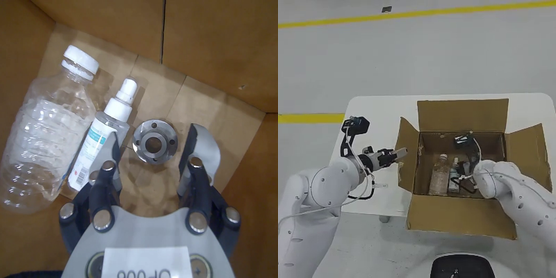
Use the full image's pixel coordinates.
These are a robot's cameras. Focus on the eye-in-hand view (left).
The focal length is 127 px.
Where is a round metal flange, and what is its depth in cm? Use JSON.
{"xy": [155, 143], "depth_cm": 15.2}
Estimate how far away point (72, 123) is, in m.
0.12
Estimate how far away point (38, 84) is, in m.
0.11
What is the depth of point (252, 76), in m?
0.09
